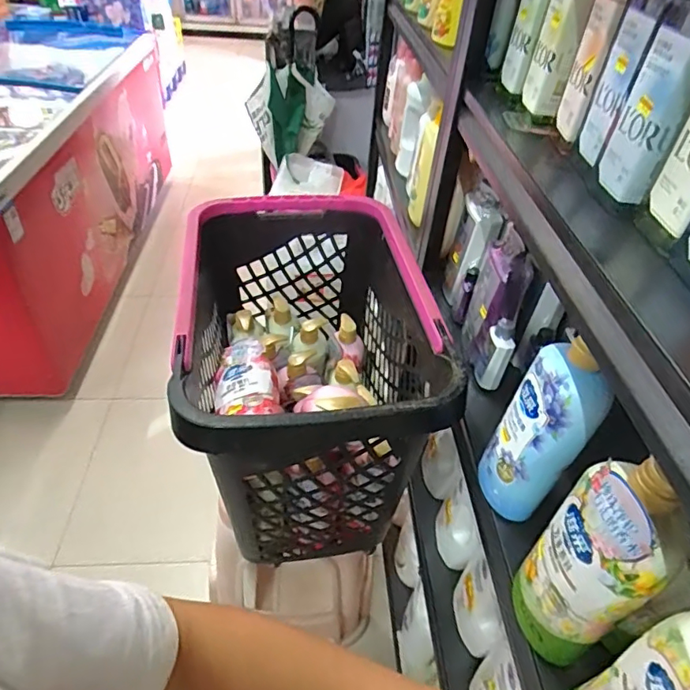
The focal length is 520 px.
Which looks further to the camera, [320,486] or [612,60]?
[320,486]

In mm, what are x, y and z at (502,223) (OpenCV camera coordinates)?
(242, -188, 807)

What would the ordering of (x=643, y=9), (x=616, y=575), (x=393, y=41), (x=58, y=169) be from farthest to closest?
1. (x=58, y=169)
2. (x=393, y=41)
3. (x=643, y=9)
4. (x=616, y=575)

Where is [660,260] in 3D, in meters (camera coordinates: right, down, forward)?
(0.272, -0.072, 0.452)

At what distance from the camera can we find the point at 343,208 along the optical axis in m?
1.032

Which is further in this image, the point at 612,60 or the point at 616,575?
the point at 612,60

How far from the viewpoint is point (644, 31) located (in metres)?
0.458

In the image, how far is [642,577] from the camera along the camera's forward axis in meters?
0.384

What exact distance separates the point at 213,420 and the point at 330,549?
442mm

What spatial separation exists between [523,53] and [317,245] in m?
0.516

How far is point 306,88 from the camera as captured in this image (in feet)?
6.559

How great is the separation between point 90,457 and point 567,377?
1.827m

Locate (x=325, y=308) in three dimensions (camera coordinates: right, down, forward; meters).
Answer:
(-0.043, -0.081, 1.154)

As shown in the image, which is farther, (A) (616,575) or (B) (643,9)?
(B) (643,9)

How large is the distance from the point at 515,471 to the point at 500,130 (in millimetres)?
445

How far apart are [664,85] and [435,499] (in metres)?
0.779

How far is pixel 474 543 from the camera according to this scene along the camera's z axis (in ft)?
2.814

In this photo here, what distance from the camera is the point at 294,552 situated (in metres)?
0.889

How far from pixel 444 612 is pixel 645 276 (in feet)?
2.257

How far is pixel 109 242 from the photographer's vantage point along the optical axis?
2.143 meters

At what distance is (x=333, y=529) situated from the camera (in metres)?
0.858

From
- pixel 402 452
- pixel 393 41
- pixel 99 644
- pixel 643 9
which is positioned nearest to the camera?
pixel 99 644

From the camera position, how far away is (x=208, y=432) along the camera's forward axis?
594 millimetres
